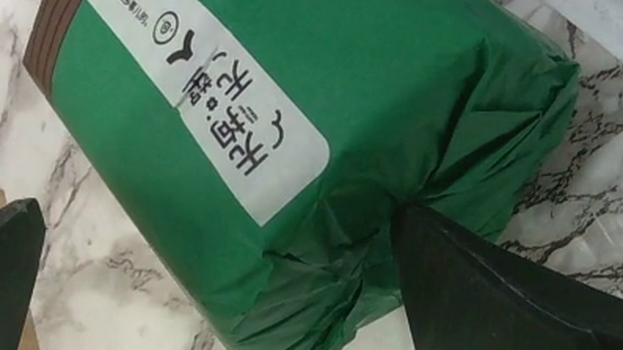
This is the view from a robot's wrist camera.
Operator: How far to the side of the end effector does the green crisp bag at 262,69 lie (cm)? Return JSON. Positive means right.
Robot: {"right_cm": 1.1}
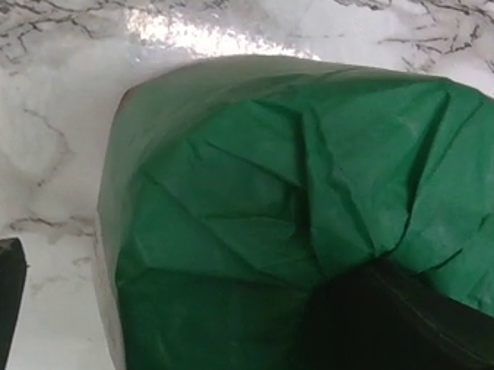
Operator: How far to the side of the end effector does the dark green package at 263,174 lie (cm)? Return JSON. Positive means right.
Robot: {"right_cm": 1.9}
